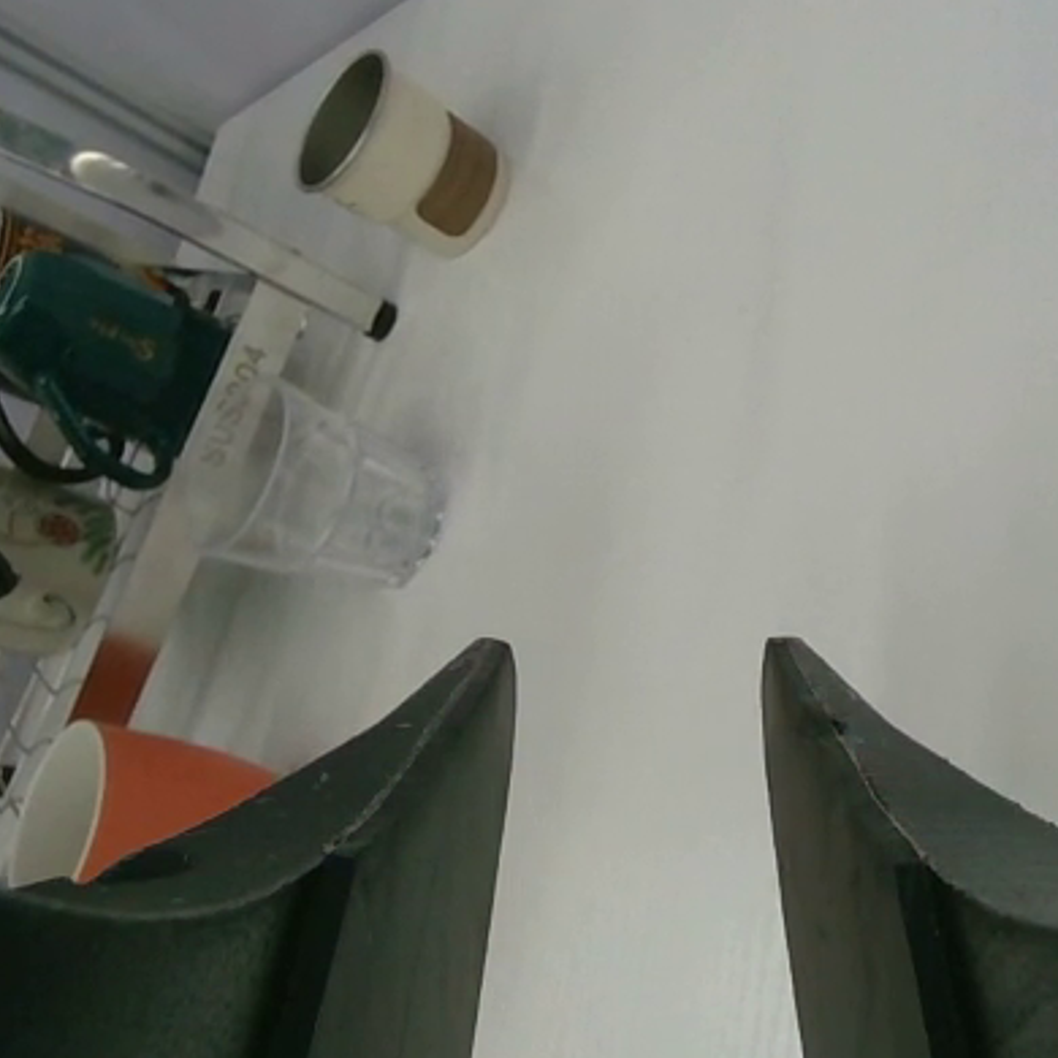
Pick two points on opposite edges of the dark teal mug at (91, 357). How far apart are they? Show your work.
True size ≈ 9.1 cm
Edge pixels: (58, 428), (132, 274)
Size in the image = √((132 - 58)² + (428 - 274)²) = 171 px
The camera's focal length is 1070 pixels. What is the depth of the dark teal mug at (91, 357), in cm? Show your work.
Distance = focal length · true size / size in the image = 1070 · 9.1 / 171 = 56.9 cm
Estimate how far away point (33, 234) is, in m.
0.59
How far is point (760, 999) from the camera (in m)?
0.30
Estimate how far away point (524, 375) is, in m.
0.49
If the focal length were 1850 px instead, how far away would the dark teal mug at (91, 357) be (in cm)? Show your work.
Distance = focal length · true size / size in the image = 1850 · 9.1 / 171 = 98.5 cm
